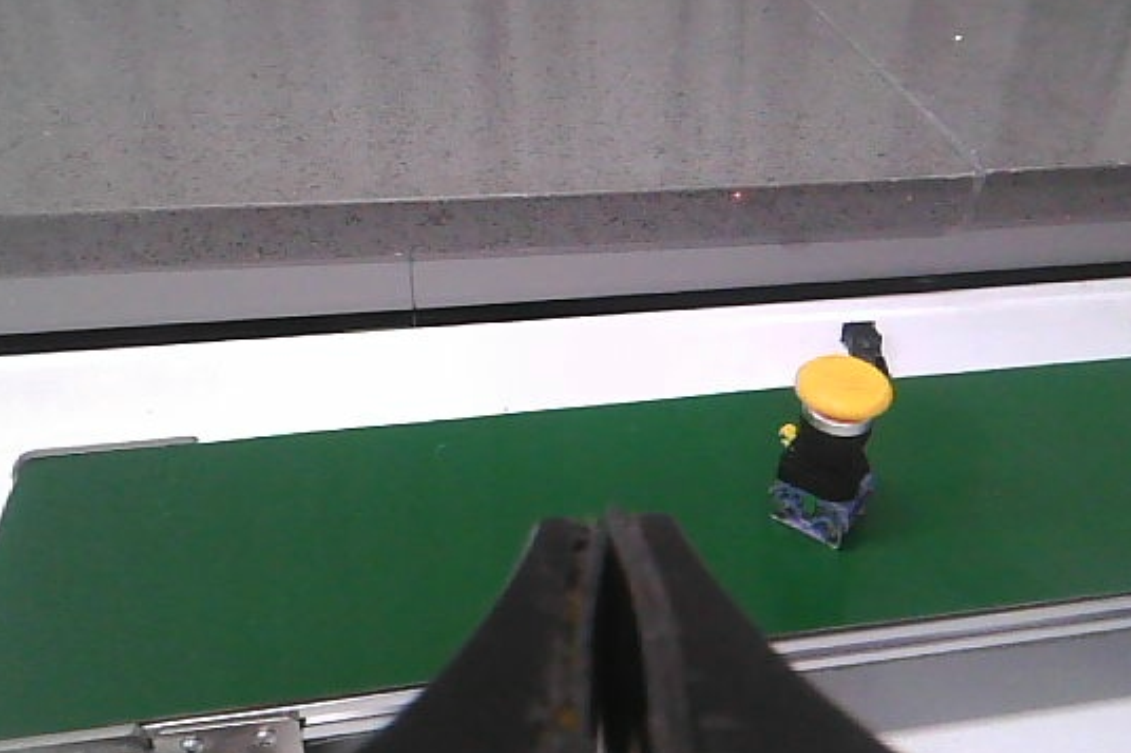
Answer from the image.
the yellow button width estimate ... 0.036 meters
